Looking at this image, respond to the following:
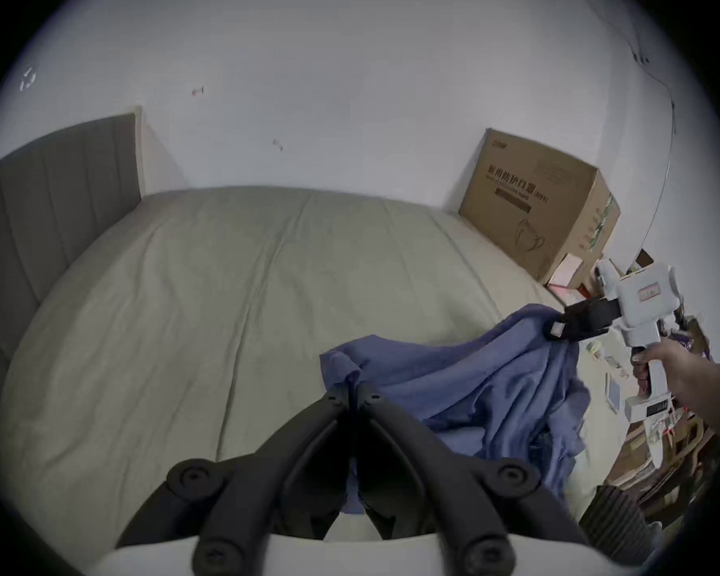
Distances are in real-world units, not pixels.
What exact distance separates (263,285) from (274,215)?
309mm

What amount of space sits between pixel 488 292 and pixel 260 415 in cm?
54.0

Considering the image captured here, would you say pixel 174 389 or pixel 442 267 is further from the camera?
pixel 442 267

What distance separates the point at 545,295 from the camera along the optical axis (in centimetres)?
62.5

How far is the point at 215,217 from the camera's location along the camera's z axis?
519 millimetres

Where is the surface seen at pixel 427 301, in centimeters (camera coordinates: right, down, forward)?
(12.9, 2.5, 42.2)

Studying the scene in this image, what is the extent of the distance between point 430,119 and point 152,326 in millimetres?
1125

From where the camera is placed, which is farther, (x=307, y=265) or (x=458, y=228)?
(x=458, y=228)

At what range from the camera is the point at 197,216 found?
1.658 feet

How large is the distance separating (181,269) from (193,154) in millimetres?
629

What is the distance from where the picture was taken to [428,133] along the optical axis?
0.822m

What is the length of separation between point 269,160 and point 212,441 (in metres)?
0.889

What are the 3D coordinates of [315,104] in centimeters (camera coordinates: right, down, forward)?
(-15.4, -67.6, 64.9)

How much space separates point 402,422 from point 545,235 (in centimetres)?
93.6

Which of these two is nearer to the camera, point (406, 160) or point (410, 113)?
point (410, 113)

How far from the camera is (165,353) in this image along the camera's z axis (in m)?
0.214

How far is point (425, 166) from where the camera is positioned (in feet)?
3.030

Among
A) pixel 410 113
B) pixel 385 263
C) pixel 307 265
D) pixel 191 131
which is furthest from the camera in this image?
pixel 410 113

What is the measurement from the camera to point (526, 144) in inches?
26.32

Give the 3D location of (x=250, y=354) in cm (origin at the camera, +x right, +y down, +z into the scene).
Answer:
(-13.7, 8.3, 25.5)

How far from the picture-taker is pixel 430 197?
1038 millimetres

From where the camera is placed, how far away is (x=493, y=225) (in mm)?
910

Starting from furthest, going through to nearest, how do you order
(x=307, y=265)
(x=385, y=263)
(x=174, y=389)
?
(x=385, y=263) > (x=307, y=265) > (x=174, y=389)
